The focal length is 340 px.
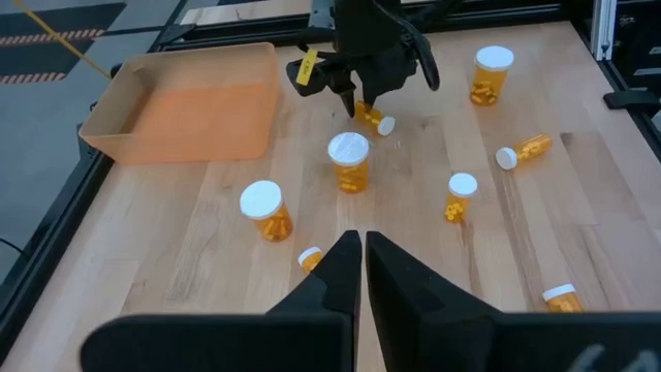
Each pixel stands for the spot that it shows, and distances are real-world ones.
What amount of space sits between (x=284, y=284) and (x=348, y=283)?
1.000ft

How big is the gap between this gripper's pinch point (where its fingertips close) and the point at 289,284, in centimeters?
26.8

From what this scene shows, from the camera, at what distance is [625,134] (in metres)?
0.41

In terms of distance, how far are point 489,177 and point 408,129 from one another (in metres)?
0.12

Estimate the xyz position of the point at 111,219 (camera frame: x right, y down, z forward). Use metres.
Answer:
(-0.295, 0.040, 0.440)

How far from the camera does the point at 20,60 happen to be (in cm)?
247.9

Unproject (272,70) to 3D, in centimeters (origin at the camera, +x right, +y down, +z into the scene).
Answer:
(-9.1, -17.5, 49.5)

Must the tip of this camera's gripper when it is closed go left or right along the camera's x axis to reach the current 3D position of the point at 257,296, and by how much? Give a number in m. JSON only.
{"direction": "left", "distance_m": 0.091}

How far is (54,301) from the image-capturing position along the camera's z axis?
383mm

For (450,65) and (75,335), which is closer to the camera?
(75,335)

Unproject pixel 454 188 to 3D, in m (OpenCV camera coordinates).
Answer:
(0.119, -0.001, 0.327)

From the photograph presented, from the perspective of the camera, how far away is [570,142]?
41.1 centimetres

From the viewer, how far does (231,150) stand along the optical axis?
45.3cm

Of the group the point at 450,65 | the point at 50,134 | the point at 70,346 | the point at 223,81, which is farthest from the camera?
the point at 50,134

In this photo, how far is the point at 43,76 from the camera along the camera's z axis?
2302mm

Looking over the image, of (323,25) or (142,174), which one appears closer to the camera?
(142,174)

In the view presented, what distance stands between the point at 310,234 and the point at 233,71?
12.78 inches

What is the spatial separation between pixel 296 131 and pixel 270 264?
0.20 m

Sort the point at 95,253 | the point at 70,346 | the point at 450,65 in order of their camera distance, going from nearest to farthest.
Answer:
the point at 70,346 → the point at 95,253 → the point at 450,65

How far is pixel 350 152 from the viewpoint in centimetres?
36.6

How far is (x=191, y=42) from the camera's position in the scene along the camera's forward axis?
2.084 feet

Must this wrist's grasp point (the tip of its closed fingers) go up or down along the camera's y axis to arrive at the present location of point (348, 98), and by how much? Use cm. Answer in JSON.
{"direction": "up", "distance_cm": 13.8}

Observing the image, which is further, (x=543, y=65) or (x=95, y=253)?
(x=543, y=65)

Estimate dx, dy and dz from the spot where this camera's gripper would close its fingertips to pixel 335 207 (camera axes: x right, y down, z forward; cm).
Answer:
(-0.8, 0.3, 29.6)

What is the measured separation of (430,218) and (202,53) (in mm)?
430

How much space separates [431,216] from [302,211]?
0.498 feet

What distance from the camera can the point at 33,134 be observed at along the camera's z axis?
76.66 inches
